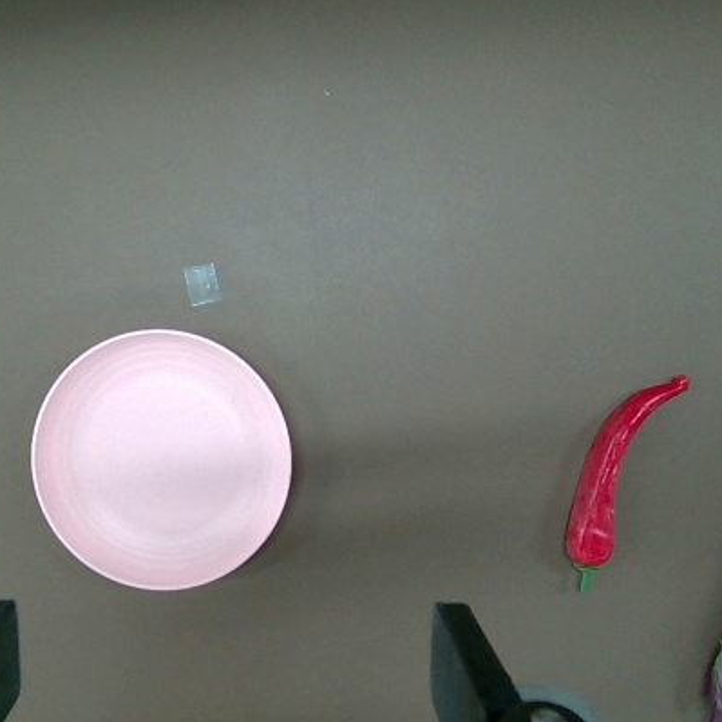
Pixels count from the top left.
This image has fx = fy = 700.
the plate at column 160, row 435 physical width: 8 in
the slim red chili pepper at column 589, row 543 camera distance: 20 in
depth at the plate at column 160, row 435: 21 in
